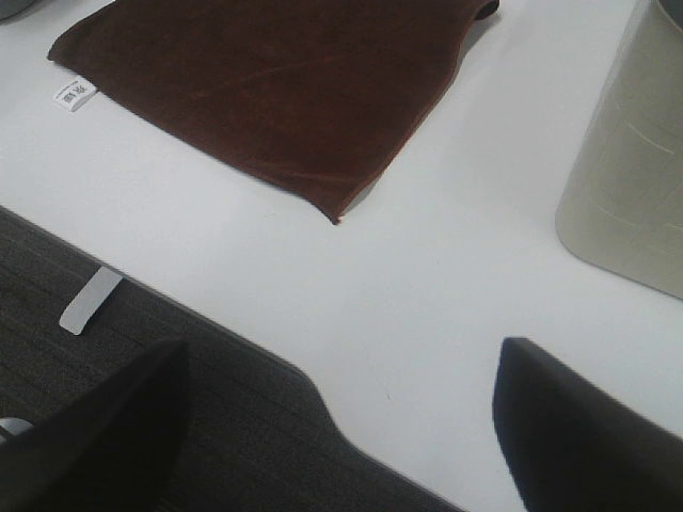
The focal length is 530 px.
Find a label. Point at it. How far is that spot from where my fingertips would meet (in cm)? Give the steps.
Where the fingertips would meet: pixel (342, 376), depth ≈ 12.0 cm
Label: pixel (72, 96), depth ≈ 46.1 cm
Forward = object depth - fingertip depth = 46.1 - 12.0 = 34.1 cm
Right of the fingertips ≈ -23.1 cm
Down from the fingertips ≈ -15.2 cm
Straight-line distance = sqrt(forward^2 + right^2 + down^2) = sqrt(34.1^2 + (-23.1)^2 + (-15.2)^2) = 43.9 cm
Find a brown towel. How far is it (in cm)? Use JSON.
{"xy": [304, 93], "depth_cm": 45.5}
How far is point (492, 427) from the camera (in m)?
0.318
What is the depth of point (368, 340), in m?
0.347
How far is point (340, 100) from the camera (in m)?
0.451
